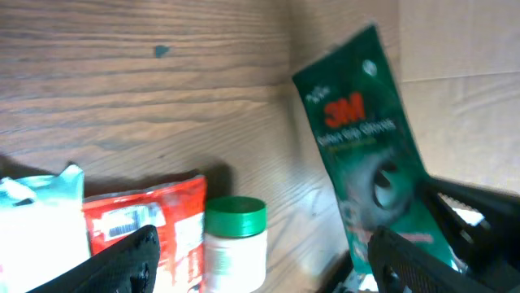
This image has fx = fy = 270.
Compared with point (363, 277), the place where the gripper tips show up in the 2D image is higher.
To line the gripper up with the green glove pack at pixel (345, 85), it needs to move 0.097 meters to the right.
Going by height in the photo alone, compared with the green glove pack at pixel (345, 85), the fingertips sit lower.
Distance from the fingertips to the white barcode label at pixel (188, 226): 0.163 meters.
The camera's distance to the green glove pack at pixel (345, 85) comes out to 0.306 meters.
